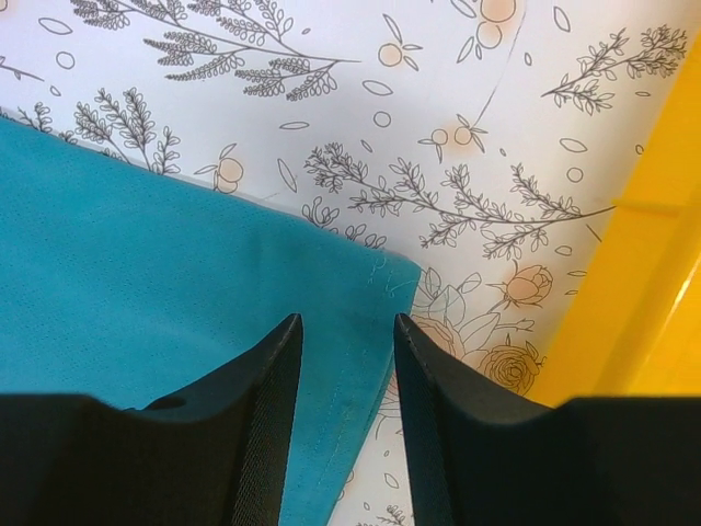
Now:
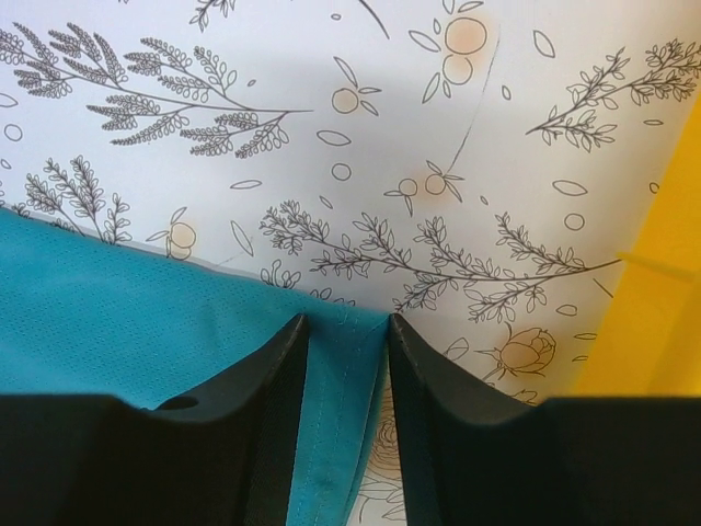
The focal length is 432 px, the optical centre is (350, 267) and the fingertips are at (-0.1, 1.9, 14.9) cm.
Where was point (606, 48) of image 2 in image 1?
[609, 27]
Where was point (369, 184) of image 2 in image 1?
[406, 132]
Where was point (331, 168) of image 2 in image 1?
[373, 115]
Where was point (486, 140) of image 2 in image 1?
[508, 100]
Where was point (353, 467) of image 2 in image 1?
[375, 391]
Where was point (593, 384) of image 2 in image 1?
[581, 316]
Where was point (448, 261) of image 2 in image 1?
[469, 204]
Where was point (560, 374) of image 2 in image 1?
[554, 305]
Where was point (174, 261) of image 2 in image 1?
[221, 194]
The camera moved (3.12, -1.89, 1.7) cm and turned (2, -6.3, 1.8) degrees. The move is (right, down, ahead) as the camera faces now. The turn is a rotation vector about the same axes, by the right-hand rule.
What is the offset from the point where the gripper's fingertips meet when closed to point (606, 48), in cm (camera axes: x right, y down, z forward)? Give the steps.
In image 1: (609, 27)
Lens distortion: small
Without the rotation = (609, 27) rotated by (-2, 6.3, -1.8) degrees = (664, 20)
Disparity in x = 664 - 606 = 58 px
Pixels from centre = 664 - 350 = 314 px
Depth = (focal length · move right - pixels from centre · move ahead) / disparity = (432 · 3.12 - 314 · 1.7) / 58 = (1347.84 - 533.8) / 58 = 814.04 / 58 = 14.0 cm
Right of the camera ≈ 8.4 cm
Down from the camera ≈ -7.2 cm
Offset = (right, down, depth) - fingertips = (8.4, -7.2, 14.0) - (-0.1, 1.9, 14.9) = (8.5, -9.1, -0.9) cm
Is that point where the fingertips would close? no
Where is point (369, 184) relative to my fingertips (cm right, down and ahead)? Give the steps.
In image 1: (406, 132)
Lens distortion: small
Without the rotation = (406, 132) rotated by (-2, 6.3, -1.8) degrees = (450, 143)
Disparity in x = 450 - 369 = 81 px
Pixels from centre = 450 - 350 = 100 px
Depth = (focal length · move right - pixels from centre · move ahead) / disparity = (432 · 3.12 - 100 · 1.7) / 81 = (1347.84 - 170) / 81 = 1177.84 / 81 = 14.5 cm
Right of the camera = (x - centre x) · depth / focal length = (369 - 350) · 14.5 / 432 = 0.6 cm
Down from the camera = (y - centre y) · depth / focal length = (184 - 267) · 14.5 / 432 = -2.8 cm
Offset = (right, down, depth) - fingertips = (0.6, -2.8, 14.5) - (-0.1, 1.9, 14.9) = (0.7, -4.7, -0.4) cm
Is that point where the fingertips would close? no
